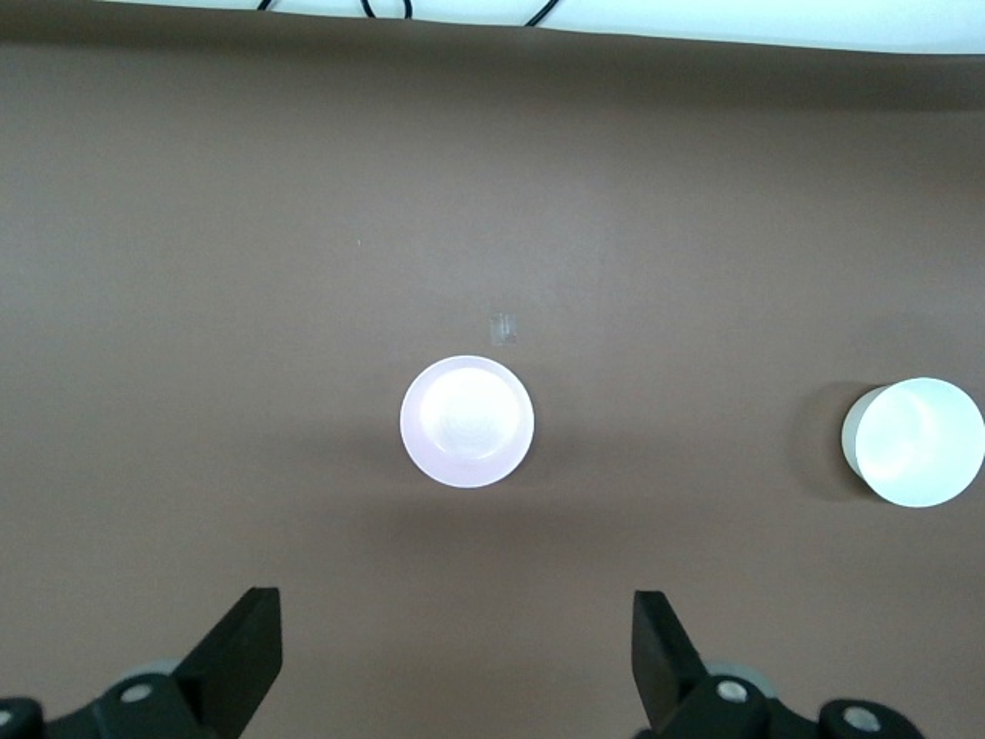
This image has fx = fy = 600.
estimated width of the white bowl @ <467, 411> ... 4.8 inches.
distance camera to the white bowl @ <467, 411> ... 22.8 inches.
